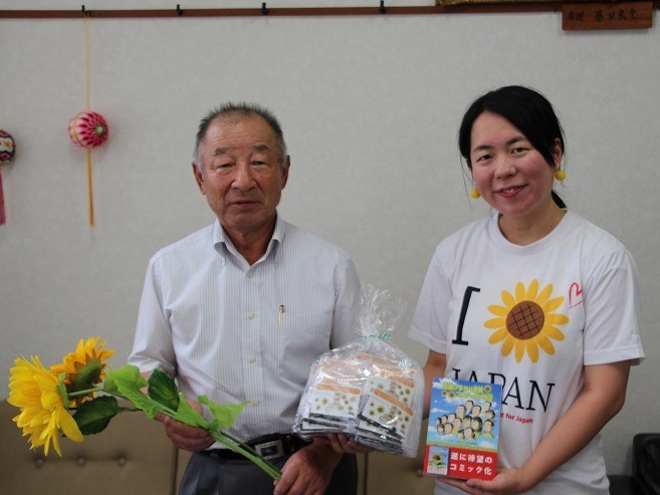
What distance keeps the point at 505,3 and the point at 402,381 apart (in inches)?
62.4

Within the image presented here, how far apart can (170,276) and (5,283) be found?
1337mm

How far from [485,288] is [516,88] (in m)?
0.41

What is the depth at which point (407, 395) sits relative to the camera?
129cm

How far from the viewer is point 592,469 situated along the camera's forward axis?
1.33 metres

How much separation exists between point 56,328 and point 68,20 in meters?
1.15

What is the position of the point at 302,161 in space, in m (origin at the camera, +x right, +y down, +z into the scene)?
(-0.10, -0.31, 2.46)

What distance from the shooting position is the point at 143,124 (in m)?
2.51

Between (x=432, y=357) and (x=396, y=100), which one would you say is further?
(x=396, y=100)

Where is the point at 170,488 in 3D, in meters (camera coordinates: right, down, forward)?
(-0.56, 0.84, 2.37)

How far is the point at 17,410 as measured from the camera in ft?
8.11

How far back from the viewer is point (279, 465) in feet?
4.91

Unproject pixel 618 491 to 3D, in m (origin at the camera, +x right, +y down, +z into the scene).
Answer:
(1.00, 0.85, 2.29)

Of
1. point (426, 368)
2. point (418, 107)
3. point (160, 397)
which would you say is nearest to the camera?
point (160, 397)

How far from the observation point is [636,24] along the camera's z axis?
229 centimetres

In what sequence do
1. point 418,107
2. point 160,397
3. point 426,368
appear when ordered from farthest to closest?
point 418,107 → point 426,368 → point 160,397

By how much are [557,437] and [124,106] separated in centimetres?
193

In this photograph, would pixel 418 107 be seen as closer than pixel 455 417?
No

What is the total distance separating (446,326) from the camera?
1497mm

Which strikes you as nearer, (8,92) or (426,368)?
(426,368)

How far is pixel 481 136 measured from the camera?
4.49 ft

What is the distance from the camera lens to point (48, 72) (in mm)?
2527

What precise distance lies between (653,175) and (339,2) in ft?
4.17
